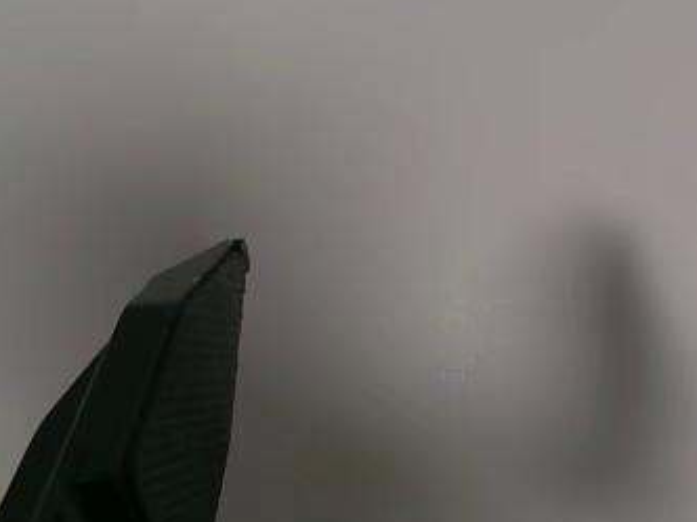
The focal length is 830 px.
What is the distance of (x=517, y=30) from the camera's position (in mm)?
168

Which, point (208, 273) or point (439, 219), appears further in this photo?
point (439, 219)

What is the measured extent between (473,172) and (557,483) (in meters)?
0.059

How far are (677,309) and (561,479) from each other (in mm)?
37

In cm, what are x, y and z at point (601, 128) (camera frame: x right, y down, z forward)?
(5.0, -2.6, 15.8)

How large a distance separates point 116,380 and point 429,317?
0.069 meters

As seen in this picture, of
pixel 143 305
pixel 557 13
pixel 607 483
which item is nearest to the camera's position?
pixel 143 305

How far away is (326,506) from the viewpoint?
14.1 centimetres

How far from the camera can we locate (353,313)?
152 mm

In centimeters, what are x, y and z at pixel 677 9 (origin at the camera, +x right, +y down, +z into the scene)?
(6.9, -5.3, 16.5)

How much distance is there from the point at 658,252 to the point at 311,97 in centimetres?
7.5

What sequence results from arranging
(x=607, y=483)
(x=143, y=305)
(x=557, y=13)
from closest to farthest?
1. (x=143, y=305)
2. (x=607, y=483)
3. (x=557, y=13)

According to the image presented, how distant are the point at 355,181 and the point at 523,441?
5.8 cm

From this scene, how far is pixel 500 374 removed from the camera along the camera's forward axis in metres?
0.145

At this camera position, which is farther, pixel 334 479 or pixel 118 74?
pixel 118 74

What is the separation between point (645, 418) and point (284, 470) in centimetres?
6.2

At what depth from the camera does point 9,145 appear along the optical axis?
6.86 inches

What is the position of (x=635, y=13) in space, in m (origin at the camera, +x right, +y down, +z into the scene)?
(0.060, -0.052, 0.166)

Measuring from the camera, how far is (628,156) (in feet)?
0.510

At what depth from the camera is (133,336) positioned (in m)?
0.100

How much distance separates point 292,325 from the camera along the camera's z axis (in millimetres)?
153

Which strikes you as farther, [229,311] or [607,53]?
[607,53]

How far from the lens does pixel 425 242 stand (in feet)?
0.508
